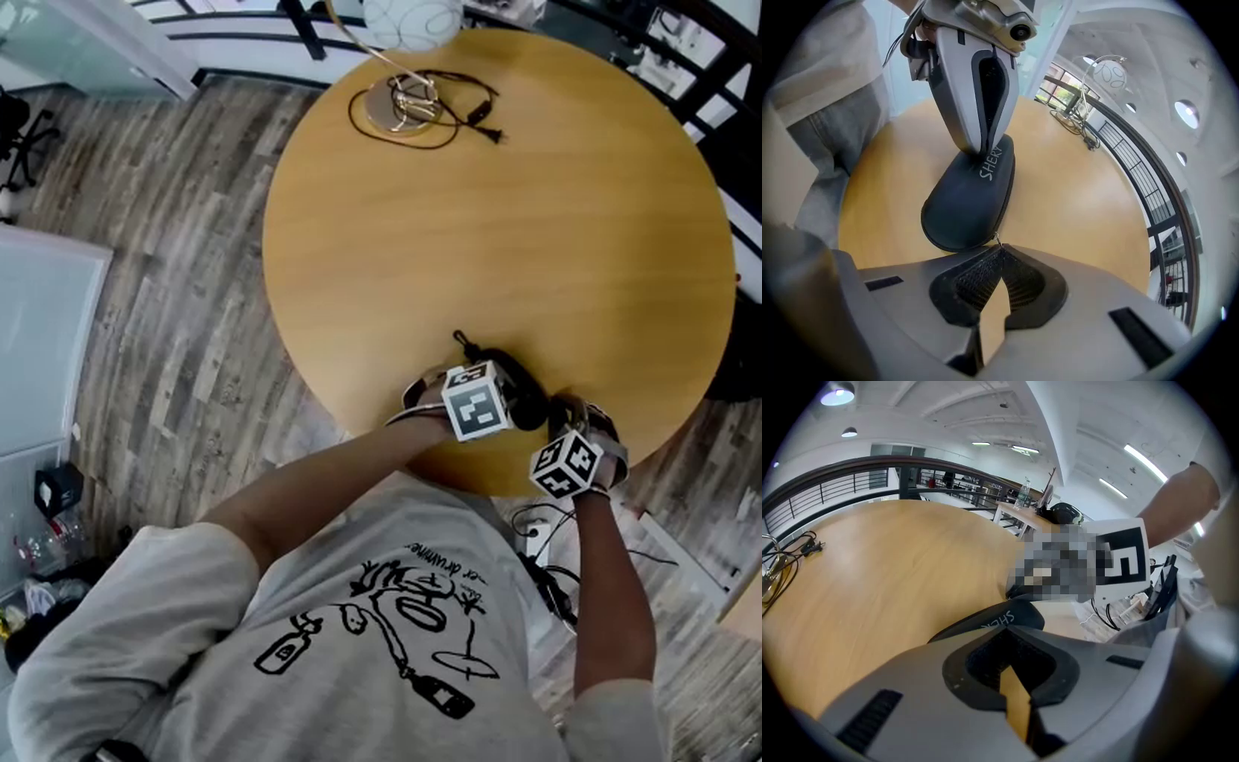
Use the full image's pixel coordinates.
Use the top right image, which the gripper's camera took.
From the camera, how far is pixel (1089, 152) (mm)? 355 mm
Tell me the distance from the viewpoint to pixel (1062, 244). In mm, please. 140 mm
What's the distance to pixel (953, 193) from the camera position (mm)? 82 mm
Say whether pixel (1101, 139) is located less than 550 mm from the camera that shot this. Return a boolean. false
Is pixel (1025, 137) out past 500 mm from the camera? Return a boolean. false
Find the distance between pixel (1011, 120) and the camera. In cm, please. 29.1 cm
